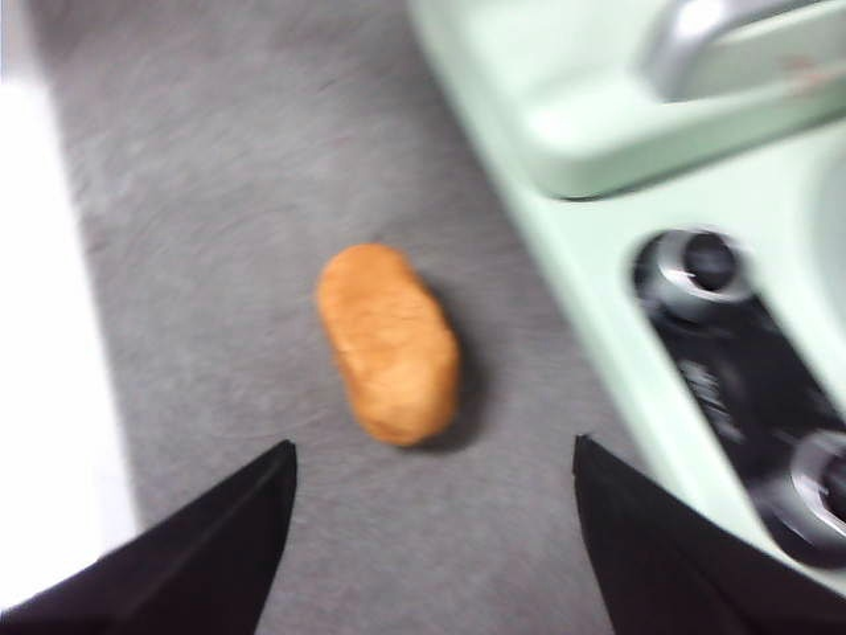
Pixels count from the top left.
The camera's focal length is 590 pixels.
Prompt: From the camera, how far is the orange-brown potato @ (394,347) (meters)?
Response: 0.242 metres

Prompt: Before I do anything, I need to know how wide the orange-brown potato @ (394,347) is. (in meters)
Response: 0.048 metres

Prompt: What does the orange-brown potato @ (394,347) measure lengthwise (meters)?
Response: 0.089 metres

